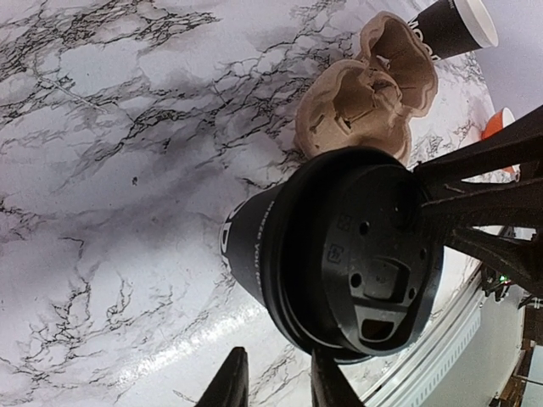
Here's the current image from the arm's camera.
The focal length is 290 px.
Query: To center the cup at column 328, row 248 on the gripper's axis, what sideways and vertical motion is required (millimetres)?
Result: right: 14 millimetres and up: 43 millimetres
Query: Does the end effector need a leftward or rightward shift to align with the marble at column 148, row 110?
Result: left
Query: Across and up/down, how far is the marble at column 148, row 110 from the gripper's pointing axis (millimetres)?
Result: left: 87 millimetres and up: 76 millimetres
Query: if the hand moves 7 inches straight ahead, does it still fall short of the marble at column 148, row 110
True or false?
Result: false
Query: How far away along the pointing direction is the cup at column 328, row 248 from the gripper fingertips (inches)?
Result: 0.3 inches
